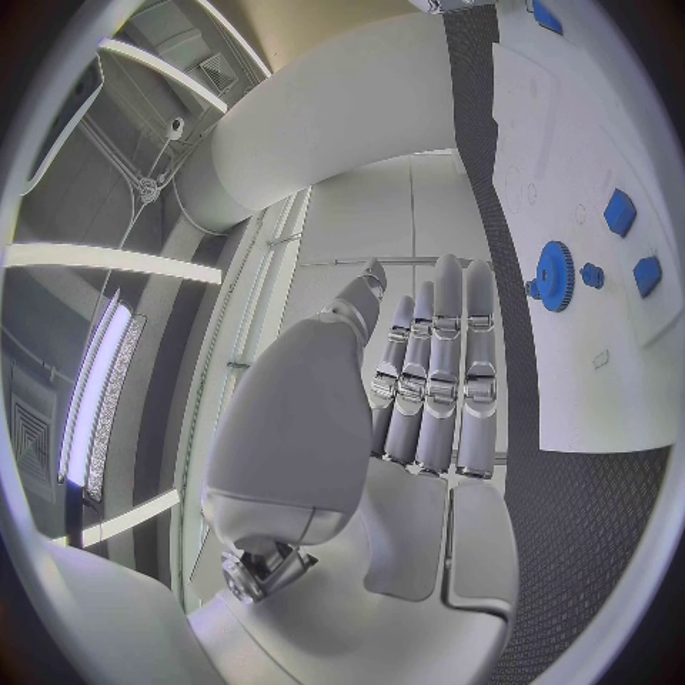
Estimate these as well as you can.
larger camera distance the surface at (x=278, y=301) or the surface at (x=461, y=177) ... The surface at (x=278, y=301).
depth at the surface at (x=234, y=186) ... 4 feet.
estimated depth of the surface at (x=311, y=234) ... 5 feet.
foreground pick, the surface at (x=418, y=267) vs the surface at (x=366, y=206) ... The surface at (x=418, y=267).
